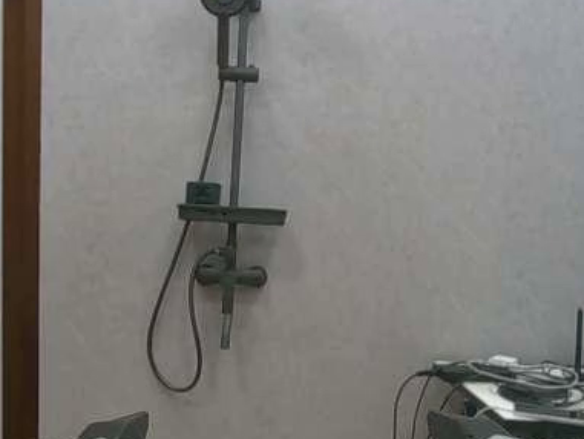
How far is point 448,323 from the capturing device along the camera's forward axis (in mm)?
1459

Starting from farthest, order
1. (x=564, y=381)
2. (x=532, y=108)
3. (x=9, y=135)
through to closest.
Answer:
(x=532, y=108) > (x=564, y=381) > (x=9, y=135)

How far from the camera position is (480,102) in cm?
146.5

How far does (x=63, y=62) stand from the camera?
1382 millimetres

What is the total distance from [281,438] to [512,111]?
1025 mm

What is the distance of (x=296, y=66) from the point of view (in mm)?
1428

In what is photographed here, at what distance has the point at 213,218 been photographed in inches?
52.53

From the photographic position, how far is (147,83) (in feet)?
4.591

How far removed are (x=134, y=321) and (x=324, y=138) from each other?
674 mm

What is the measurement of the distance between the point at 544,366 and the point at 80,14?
1410 millimetres

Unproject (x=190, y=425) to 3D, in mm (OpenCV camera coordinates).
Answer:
(-267, 544, 1412)

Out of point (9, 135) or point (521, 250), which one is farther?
point (521, 250)

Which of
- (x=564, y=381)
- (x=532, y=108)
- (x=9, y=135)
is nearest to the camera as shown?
(x=9, y=135)

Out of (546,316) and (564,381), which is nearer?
(564,381)

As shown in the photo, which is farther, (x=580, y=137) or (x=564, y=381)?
(x=580, y=137)

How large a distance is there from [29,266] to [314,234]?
0.799 meters

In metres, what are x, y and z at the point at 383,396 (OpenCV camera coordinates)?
(0.240, 0.465, 1.447)

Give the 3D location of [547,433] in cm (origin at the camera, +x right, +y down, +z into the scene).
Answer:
(47.4, 39.7, 103.6)

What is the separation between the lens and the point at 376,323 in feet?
4.743

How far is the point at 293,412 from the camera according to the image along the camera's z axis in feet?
4.696

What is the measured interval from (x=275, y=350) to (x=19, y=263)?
0.800 meters

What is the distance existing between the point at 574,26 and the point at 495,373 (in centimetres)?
88.6

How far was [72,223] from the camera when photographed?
1388 mm
